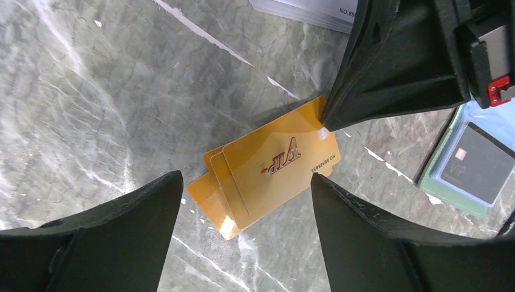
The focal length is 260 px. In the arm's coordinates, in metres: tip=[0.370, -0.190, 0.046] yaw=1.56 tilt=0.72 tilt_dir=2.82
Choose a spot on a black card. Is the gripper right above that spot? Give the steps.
Black card: pixel (480, 164)
Where the gripper would land: (236, 164)
Offset right in the picture ~ 0.224 m
Offset up in the picture ~ -0.014 m
Picture right, in the arm's axes = (cos(yaw), sin(yaw)) = (cos(1.56), sin(1.56)) = (0.011, 1.000)
Picture up, in the arm's axes = (-sin(yaw), cos(yaw)) = (-1.000, 0.011)
Move = offset right * picture right + offset up * picture up = 0.224 * (0.011, 1.000) + (-0.014) * (-1.000, 0.011) = (0.016, 0.224) m
New position = tip + move = (0.370, -0.190) + (0.016, 0.224) = (0.386, 0.034) m
Length of the move = sqrt(0.016**2 + 0.224**2) = 0.225 m
Lined up (within 0.02 m)? 0.225 >= 0.02, so no
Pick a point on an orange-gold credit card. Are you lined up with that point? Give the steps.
Orange-gold credit card: pixel (274, 157)
Where the gripper would land: (236, 164)
Offset right in the picture ~ 0.027 m
Offset up in the picture ~ 0.002 m
Picture right, in the arm's axes = (cos(yaw), sin(yaw)) = (cos(1.56), sin(1.56)) = (0.011, 1.000)
Picture up, in the arm's axes = (-sin(yaw), cos(yaw)) = (-1.000, 0.011)
Move = offset right * picture right + offset up * picture up = 0.027 * (0.011, 1.000) + 0.002 * (-1.000, 0.011) = (-0.002, 0.027) m
New position = tip + move = (0.370, -0.190) + (-0.002, 0.027) = (0.368, -0.163) m
Length of the move = sqrt((-0.002)**2 + 0.027**2) = 0.027 m
Lined up (within 0.02 m)? 0.027 >= 0.02, so no
